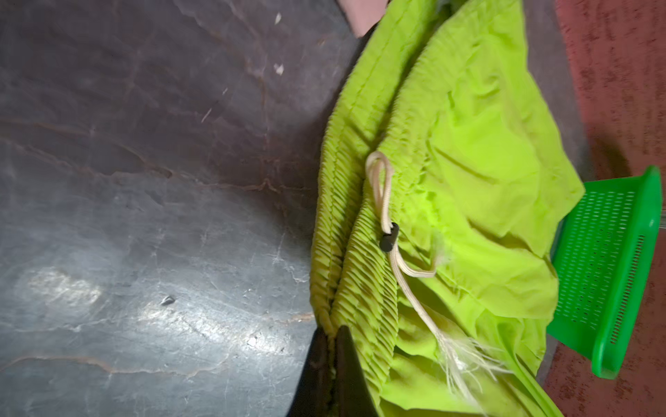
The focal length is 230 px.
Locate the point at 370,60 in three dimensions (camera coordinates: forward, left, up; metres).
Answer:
(0.189, -0.032, 0.110)

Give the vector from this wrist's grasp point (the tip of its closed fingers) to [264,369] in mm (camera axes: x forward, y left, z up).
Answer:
(87, 51, -67)

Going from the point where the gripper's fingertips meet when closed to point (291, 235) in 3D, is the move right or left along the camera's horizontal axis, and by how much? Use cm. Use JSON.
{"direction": "left", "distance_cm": 2.9}

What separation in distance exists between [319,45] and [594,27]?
0.51m

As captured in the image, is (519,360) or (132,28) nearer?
(132,28)

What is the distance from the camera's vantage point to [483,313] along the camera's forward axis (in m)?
0.31

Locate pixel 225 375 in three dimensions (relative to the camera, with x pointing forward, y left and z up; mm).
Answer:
(167, 75, -112)

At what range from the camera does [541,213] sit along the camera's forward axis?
38.0cm

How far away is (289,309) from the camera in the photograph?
186mm

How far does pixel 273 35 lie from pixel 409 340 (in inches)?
10.10

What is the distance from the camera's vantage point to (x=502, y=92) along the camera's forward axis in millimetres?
259

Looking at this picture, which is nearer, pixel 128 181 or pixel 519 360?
pixel 128 181

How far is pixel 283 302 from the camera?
183 mm

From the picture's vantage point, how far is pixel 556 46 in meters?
0.38

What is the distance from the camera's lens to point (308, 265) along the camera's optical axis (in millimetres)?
191

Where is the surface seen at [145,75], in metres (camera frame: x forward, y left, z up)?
(0.124, 0.098, 0.065)

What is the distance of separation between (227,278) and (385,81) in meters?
0.19

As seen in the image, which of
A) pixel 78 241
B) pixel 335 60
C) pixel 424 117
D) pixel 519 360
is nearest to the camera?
pixel 78 241

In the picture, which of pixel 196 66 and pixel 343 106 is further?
pixel 343 106

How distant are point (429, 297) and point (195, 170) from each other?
24.1 centimetres

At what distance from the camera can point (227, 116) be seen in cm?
14.7

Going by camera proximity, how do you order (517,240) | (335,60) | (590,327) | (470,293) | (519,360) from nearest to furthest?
(335,60), (470,293), (517,240), (519,360), (590,327)

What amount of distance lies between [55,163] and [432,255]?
0.28 meters

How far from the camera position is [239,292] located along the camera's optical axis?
0.540 ft

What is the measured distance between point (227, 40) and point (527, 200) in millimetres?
385

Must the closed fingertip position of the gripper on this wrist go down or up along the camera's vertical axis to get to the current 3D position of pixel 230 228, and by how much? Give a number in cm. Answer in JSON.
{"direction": "up", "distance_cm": 3.8}

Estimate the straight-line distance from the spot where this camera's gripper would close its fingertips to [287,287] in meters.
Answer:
0.10
